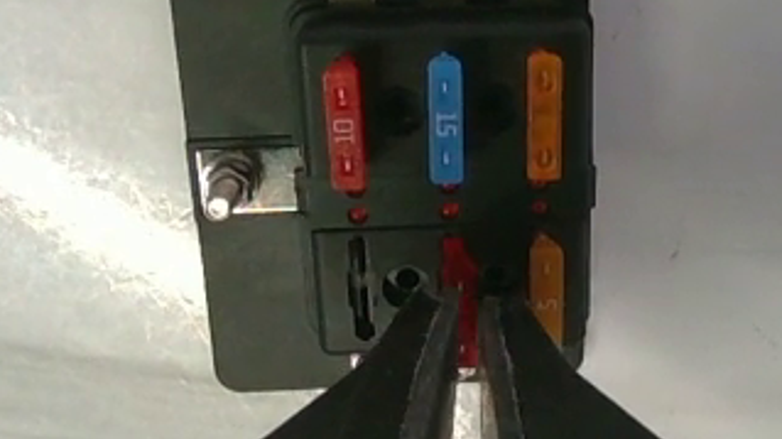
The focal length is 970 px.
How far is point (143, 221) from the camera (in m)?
0.178
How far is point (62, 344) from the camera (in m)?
0.185
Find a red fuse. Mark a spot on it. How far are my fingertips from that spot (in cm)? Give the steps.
Where the fingertips would meet: at (448, 312), depth: about 14.9 cm
Red fuse: at (344, 89), depth: about 14.7 cm
Forward = object depth - fingertip depth = 14.7 - 14.9 = -0.2 cm
Right of the fingertips: about -1.6 cm
Down from the fingertips: about -3.4 cm
Total distance = sqrt(forward^2 + right^2 + down^2) = sqrt((-0.2)^2 + (-1.6)^2 + (-3.4)^2) = 3.8 cm
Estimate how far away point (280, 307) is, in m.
0.179
